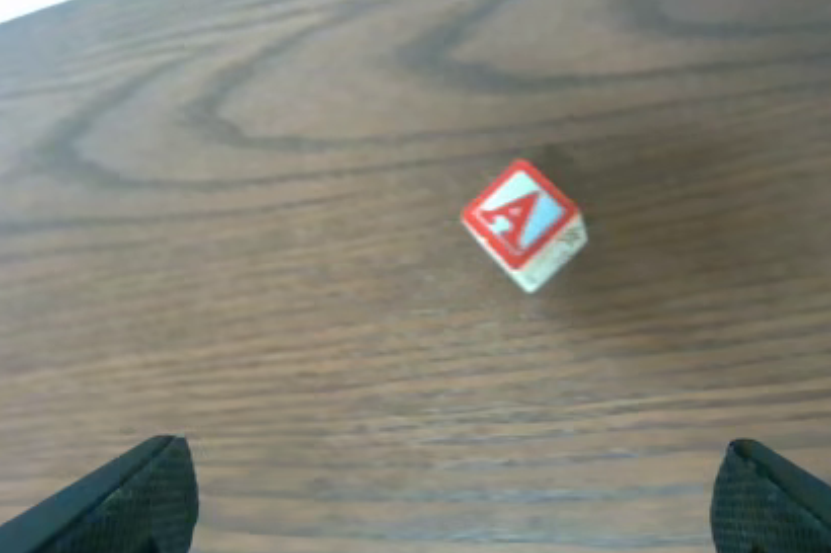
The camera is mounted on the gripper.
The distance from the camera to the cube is 22.1 centimetres.
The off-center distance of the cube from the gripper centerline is 2.5 centimetres right.
